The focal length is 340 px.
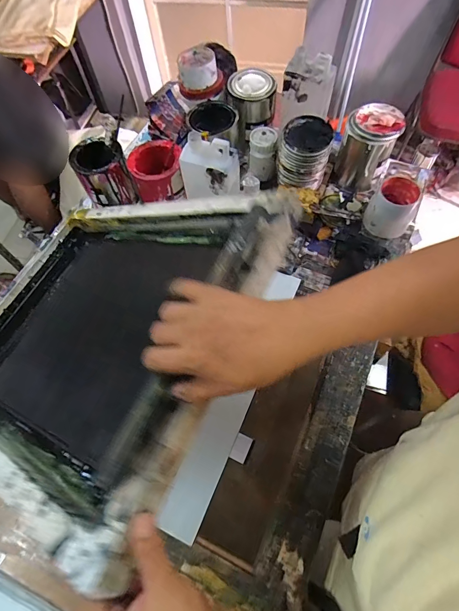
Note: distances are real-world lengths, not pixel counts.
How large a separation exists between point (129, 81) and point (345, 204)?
1.954 meters

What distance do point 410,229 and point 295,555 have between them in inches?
26.41

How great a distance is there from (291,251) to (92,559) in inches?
23.87

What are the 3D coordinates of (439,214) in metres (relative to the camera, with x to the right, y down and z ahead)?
(1.071, -0.464, 1.739)

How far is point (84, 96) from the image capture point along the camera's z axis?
6.976 ft

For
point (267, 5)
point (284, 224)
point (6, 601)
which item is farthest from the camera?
point (267, 5)

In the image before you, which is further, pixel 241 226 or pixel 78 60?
pixel 78 60

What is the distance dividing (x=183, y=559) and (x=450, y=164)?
2.362 meters

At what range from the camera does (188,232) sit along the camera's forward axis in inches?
22.22

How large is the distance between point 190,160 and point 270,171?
254mm

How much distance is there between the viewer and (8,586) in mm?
507

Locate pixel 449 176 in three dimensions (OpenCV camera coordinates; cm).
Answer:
(121.8, -71.5, 188.3)

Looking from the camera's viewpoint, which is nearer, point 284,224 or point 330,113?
point 284,224

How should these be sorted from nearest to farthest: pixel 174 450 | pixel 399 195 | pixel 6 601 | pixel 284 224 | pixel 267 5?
pixel 174 450, pixel 284 224, pixel 6 601, pixel 399 195, pixel 267 5

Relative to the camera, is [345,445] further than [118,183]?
No

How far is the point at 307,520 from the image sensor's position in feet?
1.753

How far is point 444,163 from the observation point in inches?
79.84

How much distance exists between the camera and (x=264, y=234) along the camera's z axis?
416mm

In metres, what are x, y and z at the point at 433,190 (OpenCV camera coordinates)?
(1.127, -0.636, 1.883)

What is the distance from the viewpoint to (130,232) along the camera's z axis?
0.648 metres

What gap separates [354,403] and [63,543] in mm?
480

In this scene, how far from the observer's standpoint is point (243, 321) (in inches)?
11.50

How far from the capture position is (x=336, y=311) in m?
0.298
